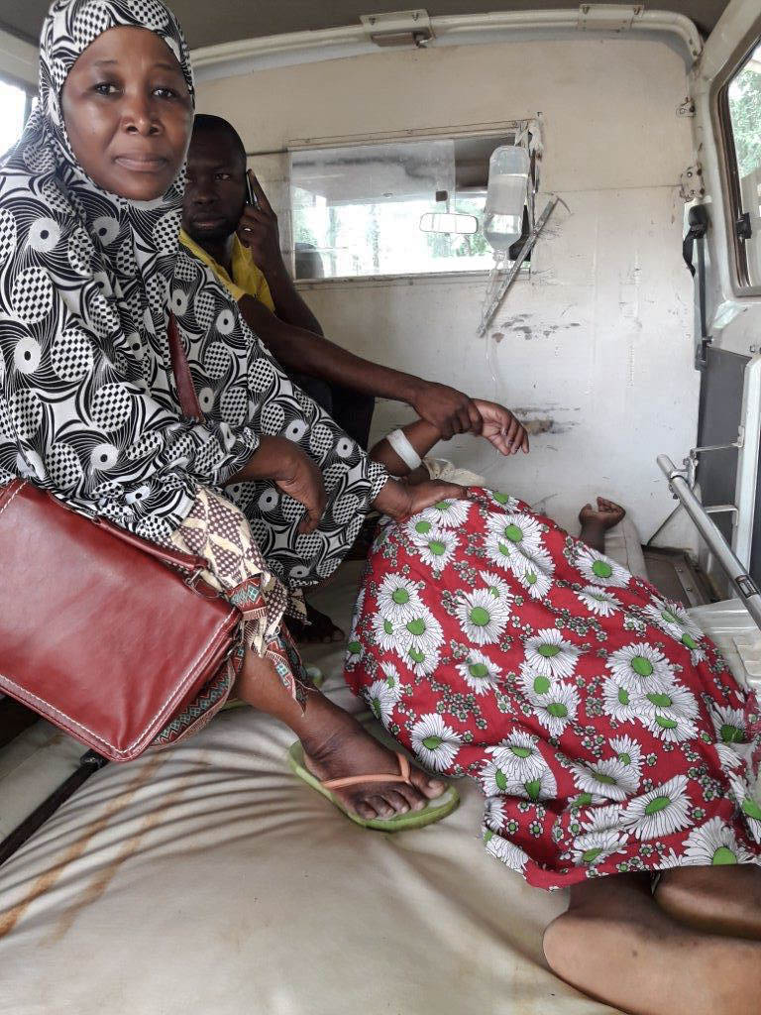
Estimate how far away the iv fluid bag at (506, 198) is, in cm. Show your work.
Endpoints: (513, 145), (500, 251)
Physical size ≈ 36.7 cm
Size in pixels = √((513 - 500)² + (251 - 145)²) = 107 px
Focal length ≈ 860 px
Depth = focal length × physical size / size in pixels = 860 × 36.7 / 107 = 295.0 cm
